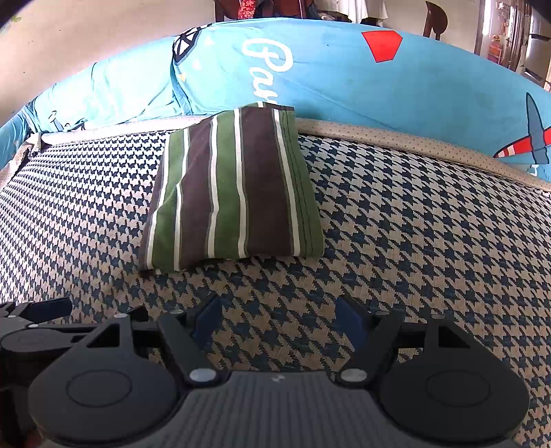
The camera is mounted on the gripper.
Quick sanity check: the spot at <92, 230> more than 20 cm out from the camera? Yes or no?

Yes.

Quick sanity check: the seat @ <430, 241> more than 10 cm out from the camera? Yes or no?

Yes.

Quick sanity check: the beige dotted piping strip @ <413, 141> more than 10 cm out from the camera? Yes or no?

Yes.

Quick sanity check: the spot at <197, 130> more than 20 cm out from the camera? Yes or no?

Yes.

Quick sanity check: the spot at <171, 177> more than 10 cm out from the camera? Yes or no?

Yes.

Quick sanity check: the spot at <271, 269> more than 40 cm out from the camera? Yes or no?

No.

